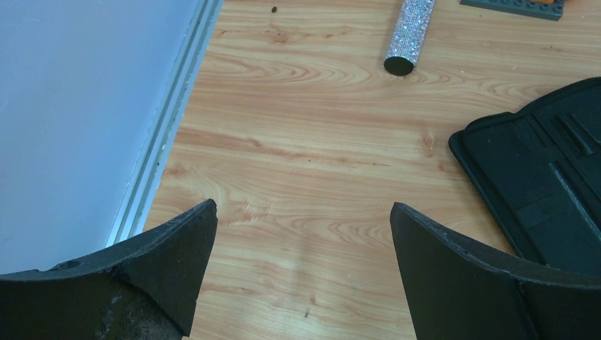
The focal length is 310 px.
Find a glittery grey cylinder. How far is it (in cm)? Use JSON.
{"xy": [403, 49], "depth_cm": 37.4}
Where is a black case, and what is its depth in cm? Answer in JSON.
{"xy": [526, 152], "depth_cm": 33.9}
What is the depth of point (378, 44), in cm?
42.4
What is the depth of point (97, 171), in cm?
38.9
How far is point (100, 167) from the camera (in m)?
0.392
